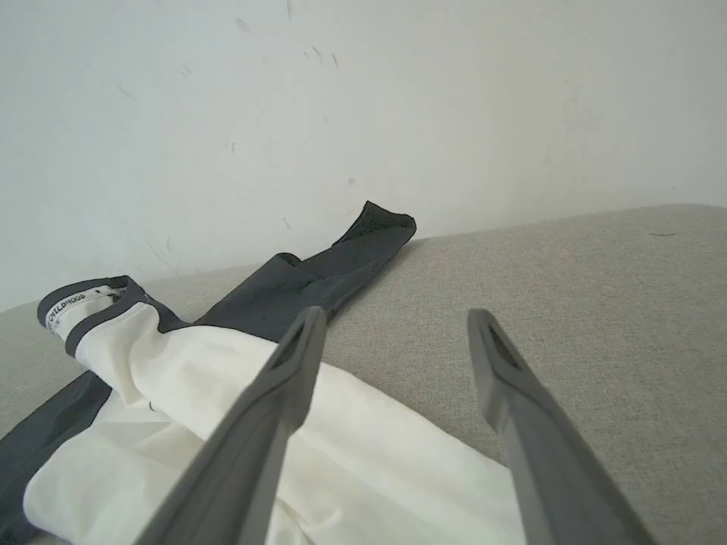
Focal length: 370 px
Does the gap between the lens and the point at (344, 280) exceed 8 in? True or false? true
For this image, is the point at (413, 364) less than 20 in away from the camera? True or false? true
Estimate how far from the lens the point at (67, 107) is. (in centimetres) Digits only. 54.5
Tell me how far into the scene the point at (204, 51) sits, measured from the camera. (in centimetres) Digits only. 46.5
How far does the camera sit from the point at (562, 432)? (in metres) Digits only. 0.065
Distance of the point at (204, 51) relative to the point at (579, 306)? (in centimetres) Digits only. 50.2
